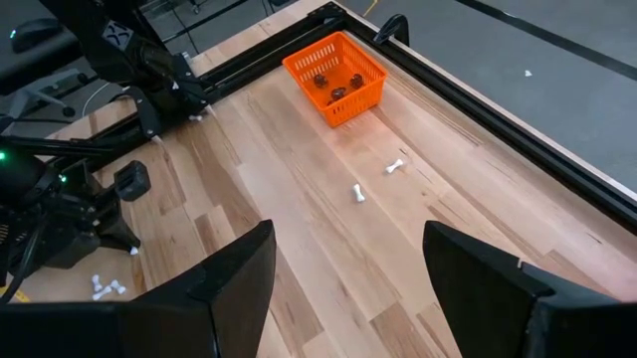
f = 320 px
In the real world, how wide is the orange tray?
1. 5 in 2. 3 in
1.
